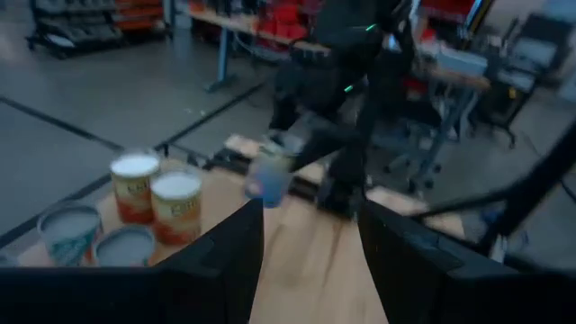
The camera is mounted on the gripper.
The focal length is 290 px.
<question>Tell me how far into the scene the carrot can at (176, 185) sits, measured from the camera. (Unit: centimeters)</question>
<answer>Approx. 38.9 cm.</answer>
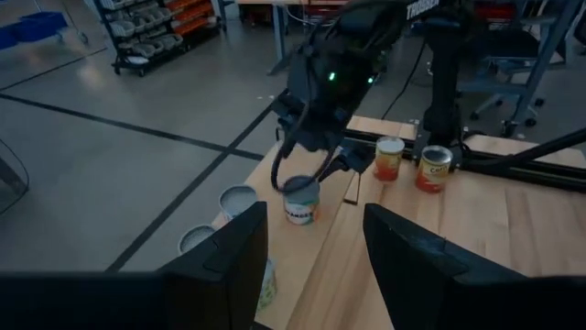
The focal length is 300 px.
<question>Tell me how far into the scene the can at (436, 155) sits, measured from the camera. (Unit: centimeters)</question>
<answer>Approx. 72.0 cm.</answer>
